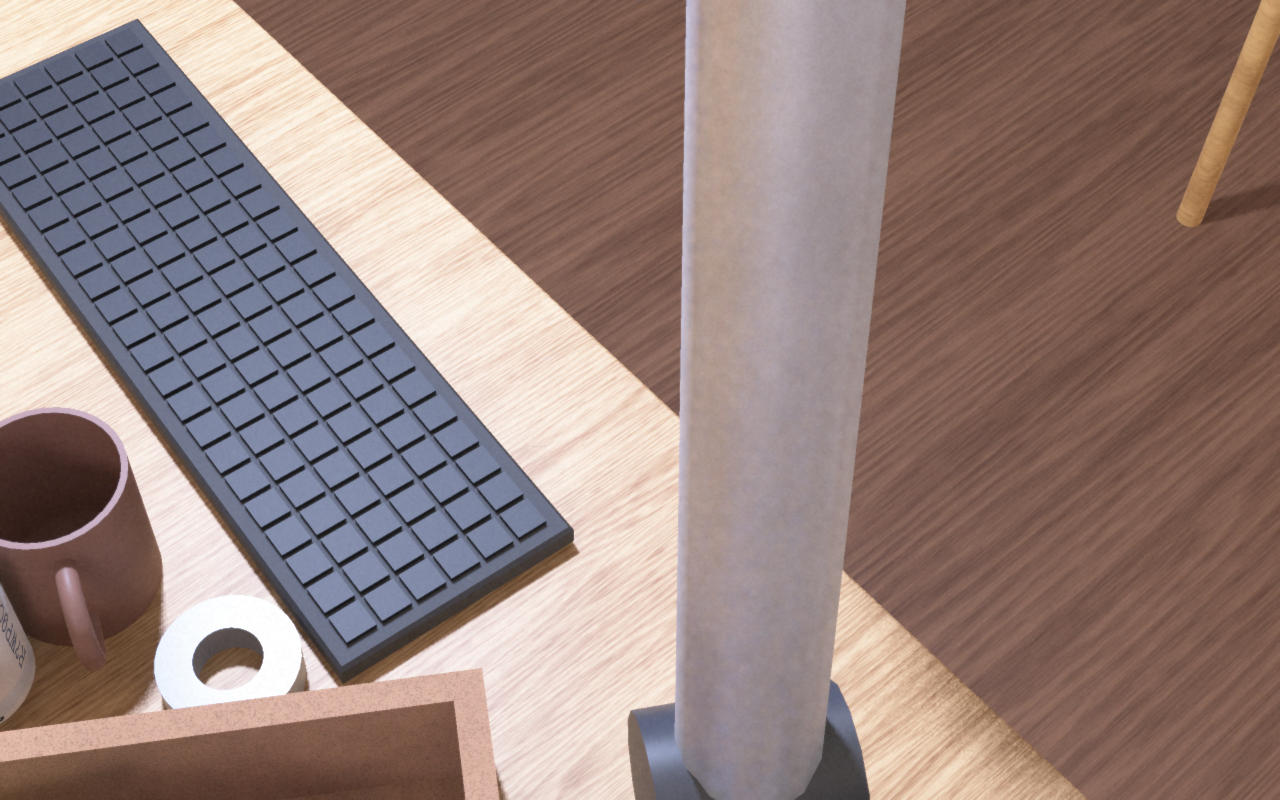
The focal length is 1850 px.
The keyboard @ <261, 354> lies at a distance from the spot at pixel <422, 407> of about 9 centimetres.
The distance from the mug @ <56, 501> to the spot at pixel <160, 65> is 30 centimetres.
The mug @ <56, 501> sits 88 centimetres from the camera.
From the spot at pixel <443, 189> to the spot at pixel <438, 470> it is 119 centimetres.
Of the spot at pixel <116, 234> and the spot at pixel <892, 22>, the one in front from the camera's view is the spot at pixel <892, 22>.
